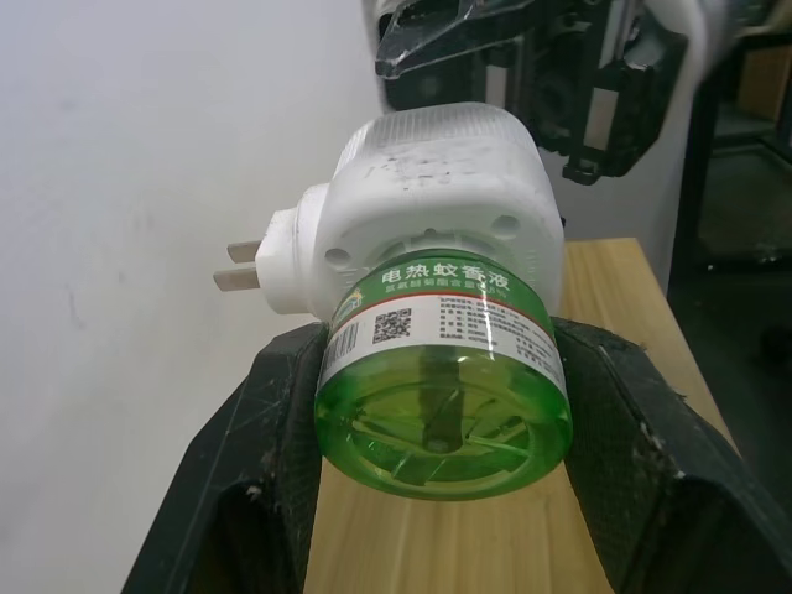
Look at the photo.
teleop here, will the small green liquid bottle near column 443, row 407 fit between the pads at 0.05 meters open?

Yes

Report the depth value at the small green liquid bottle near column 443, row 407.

~2.8 inches

